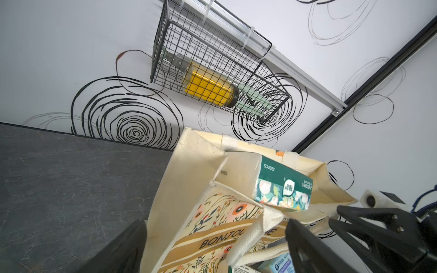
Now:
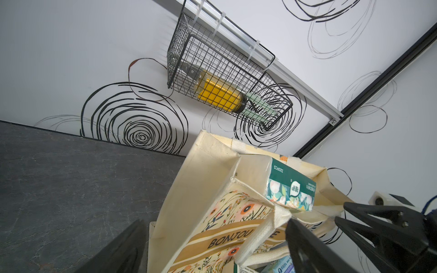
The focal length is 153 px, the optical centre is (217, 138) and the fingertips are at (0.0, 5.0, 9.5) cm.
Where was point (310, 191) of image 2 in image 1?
[306, 189]
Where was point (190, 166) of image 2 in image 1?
[176, 166]
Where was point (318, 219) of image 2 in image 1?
[316, 217]
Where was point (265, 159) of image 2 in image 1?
[255, 157]
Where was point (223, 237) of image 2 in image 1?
[216, 237]
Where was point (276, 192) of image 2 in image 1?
[267, 192]
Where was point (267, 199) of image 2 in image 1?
[256, 201]
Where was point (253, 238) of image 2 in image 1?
[243, 241]
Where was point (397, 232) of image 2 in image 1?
[393, 239]
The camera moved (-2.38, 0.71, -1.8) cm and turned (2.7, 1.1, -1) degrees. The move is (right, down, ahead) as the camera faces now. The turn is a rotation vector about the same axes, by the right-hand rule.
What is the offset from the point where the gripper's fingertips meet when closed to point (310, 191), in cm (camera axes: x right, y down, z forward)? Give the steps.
Same point in image 1: (306, 189)
Lens distortion: small
Without the rotation = (306, 189) rotated by (-2.7, -1.1, 1) degrees = (303, 198)
Shift in x = 303 - 310 = -7 px, too small to triangulate
Depth by eye ≈ 26.9 cm
Right of the camera ≈ 16.5 cm
Down from the camera ≈ 8.8 cm
Offset = (right, down, depth) - fingertips = (16.5, 8.8, 26.9) - (0.0, 5.0, 9.5) = (16.5, 3.8, 17.4) cm
Between the fingers? no
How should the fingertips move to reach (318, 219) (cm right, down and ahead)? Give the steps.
Same point in image 1: (316, 217)
Lens distortion: small
Without the rotation = (316, 217) rotated by (-2.7, -1.1, 1) degrees = (313, 227)
Shift in y = 227 - 219 = 8 px, too small to triangulate
Depth by eye ≈ 25.6 cm
Right of the camera ≈ 17.1 cm
Down from the camera ≈ 12.8 cm
Offset = (right, down, depth) - fingertips = (17.1, 12.8, 25.6) - (0.0, 5.0, 9.5) = (17.1, 7.8, 16.1) cm
Between the fingers? no
